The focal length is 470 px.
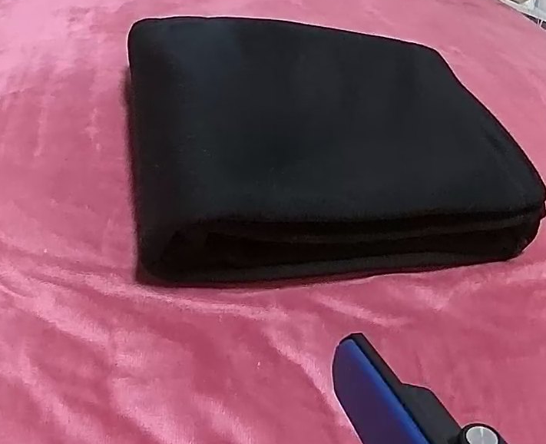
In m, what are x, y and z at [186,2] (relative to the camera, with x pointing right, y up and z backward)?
(-0.103, 0.290, -0.572)

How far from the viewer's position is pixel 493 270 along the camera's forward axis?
0.955 feet

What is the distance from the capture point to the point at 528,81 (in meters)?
0.668

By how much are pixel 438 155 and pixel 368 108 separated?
0.051 meters

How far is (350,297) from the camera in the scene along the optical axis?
0.248 metres

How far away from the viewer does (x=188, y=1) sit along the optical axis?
0.579m

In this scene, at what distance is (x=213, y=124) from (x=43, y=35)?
321 millimetres

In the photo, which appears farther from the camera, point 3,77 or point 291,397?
point 3,77

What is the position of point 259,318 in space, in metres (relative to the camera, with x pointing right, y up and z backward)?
(-0.005, -0.046, -0.226)

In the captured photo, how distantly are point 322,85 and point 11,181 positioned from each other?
0.666 feet

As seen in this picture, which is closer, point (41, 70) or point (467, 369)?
point (467, 369)

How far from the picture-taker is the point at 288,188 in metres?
0.217

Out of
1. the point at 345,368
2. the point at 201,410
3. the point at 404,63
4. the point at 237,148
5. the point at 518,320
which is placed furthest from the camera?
the point at 404,63

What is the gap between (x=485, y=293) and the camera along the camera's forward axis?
0.899 feet

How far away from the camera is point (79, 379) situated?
18.0cm

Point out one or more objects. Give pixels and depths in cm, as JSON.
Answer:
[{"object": "bed", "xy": [4, 171], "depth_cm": 26.4}, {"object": "black pants", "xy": [304, 132], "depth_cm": 24.8}]

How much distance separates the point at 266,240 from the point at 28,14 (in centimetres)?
46.1

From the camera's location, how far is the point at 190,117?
23.5 cm
